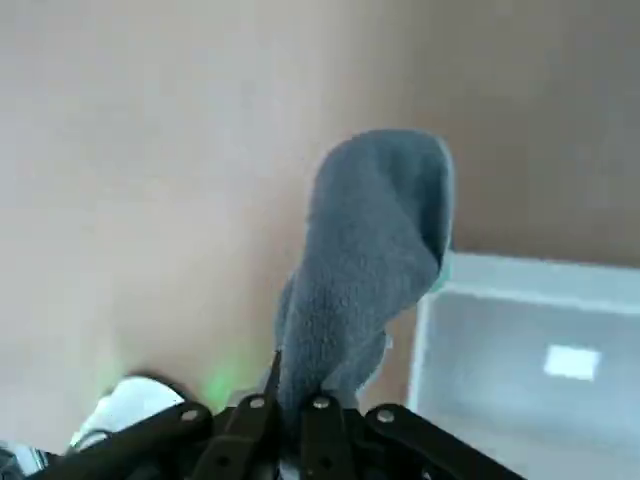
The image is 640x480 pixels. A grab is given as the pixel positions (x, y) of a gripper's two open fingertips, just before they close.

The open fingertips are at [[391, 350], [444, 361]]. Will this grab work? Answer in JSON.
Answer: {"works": true}

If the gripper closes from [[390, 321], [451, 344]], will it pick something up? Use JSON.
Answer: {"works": true}

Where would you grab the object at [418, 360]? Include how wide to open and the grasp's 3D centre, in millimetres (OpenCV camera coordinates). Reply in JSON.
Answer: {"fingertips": [[402, 346], [435, 352]], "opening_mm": 29, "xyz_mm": [88, 94, 350]}

